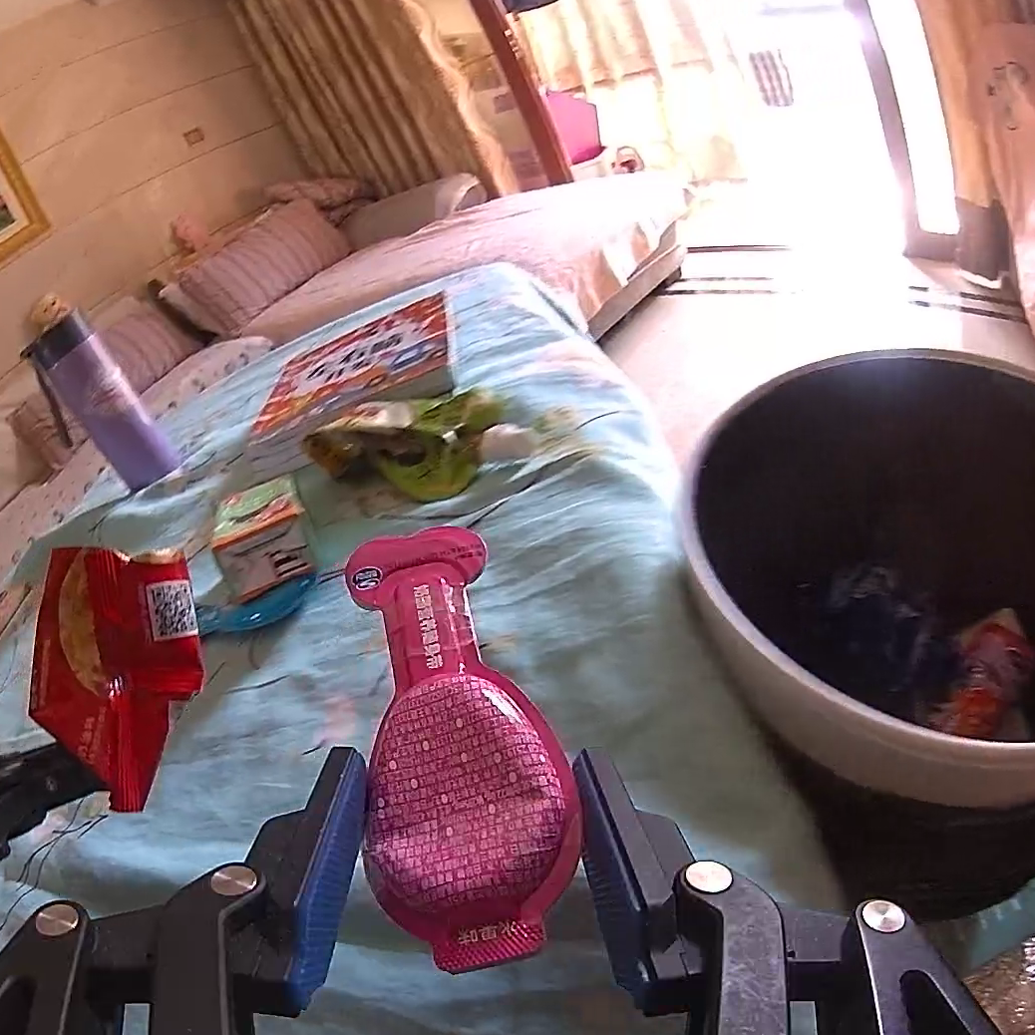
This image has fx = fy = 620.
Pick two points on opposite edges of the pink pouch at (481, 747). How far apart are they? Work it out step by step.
Real span ≈ 3.7 cm
Opposite edges: (372, 755), (558, 743)
Span in the image = √((558 - 372)² + (755 - 743)²) = 186 px
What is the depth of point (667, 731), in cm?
15.7
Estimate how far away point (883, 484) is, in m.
0.232
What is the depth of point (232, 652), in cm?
28.3
